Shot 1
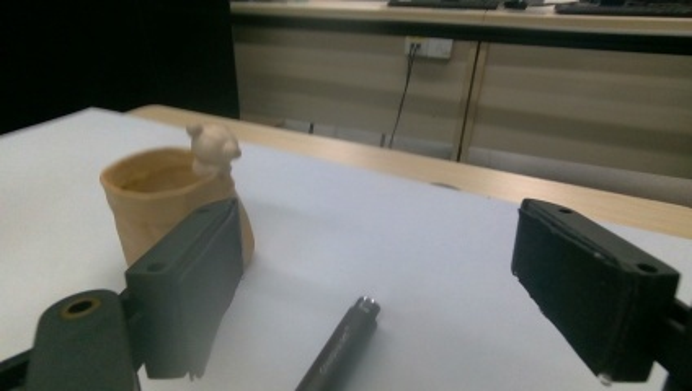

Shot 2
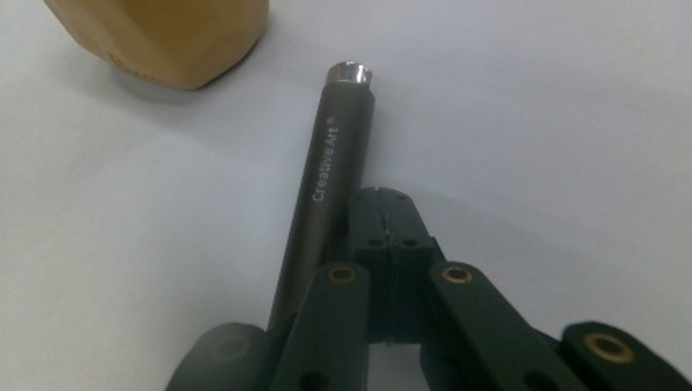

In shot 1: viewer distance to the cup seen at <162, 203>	192 mm.
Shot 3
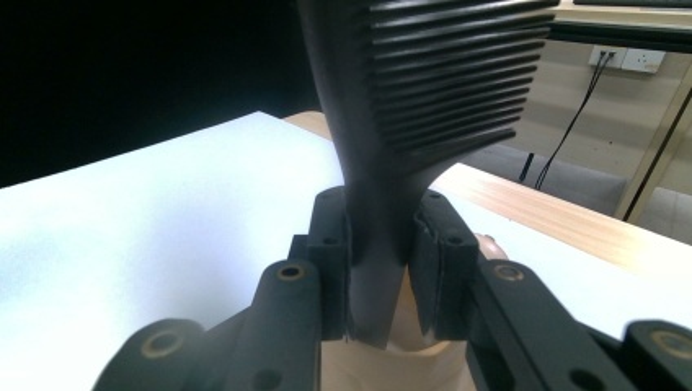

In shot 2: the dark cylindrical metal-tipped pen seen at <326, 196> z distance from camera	88 mm.
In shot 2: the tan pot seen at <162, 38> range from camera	122 mm.
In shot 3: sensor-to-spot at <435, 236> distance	79 mm.
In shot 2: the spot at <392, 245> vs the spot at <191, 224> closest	The spot at <392, 245>.
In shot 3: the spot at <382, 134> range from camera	72 mm.
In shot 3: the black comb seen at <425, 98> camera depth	70 mm.
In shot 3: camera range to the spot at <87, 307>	236 mm.
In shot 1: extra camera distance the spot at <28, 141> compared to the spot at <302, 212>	134 mm.
